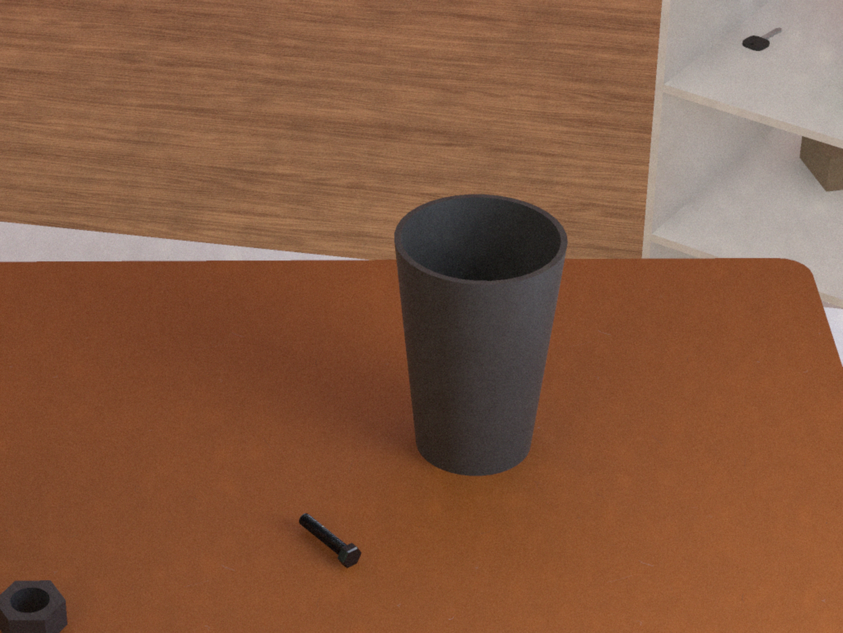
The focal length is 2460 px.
- Tell me the distance from the viewpoint to the bolt at (331,541).
- 107.0 cm
- What is the depth value of the nut at (32,607)?
- 103.5 cm
- Which one is farther, camera-wise: point (791,149) or the cup at (477,325)?
- point (791,149)
- Report the depth value at point (92,164).
- 275.7 cm
